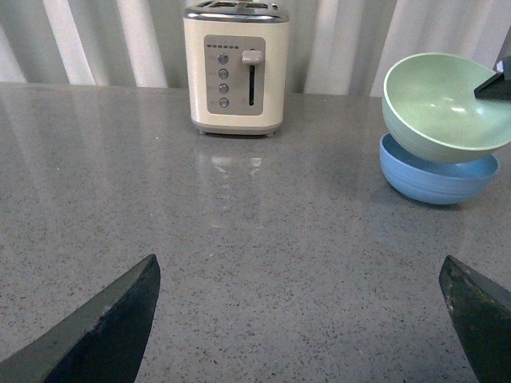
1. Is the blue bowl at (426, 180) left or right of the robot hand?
right
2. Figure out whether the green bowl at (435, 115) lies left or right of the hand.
right
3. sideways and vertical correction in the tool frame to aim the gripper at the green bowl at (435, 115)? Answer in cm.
20.2 to the right and 5.1 down
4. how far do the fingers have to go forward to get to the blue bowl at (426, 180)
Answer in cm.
24.1
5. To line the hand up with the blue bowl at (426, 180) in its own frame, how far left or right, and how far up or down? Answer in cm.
16.4 to the right and 9.6 down
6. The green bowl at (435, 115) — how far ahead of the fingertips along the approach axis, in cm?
33.0
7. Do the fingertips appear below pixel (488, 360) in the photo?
no
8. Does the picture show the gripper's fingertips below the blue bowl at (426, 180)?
yes
